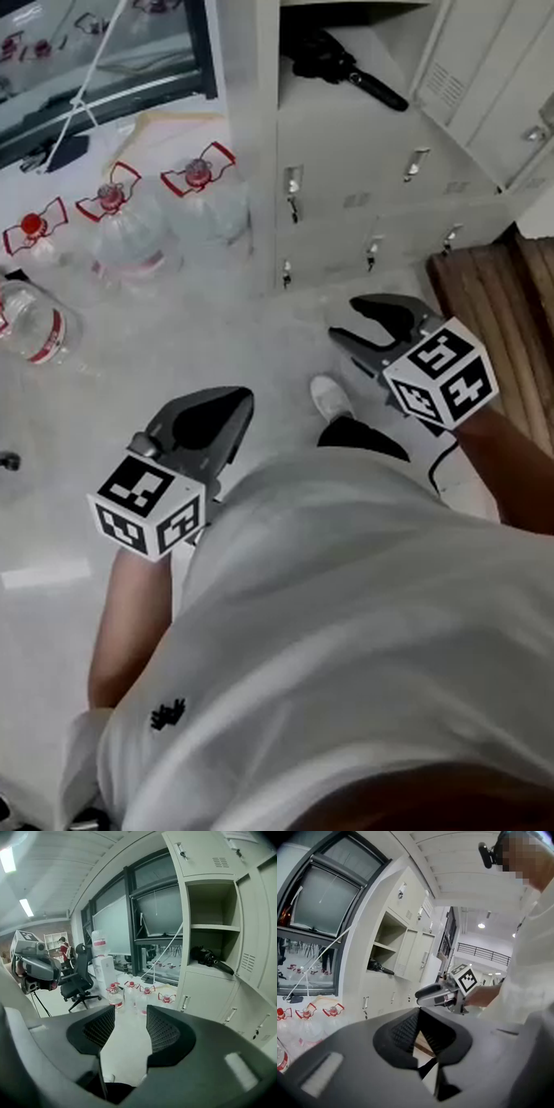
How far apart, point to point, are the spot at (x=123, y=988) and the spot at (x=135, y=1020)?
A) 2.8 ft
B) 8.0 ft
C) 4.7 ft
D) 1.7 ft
D)
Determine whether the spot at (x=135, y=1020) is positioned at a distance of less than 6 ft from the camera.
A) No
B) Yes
B)
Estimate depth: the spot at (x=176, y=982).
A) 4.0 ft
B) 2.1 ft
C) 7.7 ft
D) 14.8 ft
A)
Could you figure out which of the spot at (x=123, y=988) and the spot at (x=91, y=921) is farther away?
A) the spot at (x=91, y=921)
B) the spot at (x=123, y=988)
A)
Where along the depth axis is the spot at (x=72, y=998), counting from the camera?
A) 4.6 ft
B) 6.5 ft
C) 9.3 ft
A)
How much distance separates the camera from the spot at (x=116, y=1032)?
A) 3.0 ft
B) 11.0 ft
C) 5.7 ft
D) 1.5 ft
A)
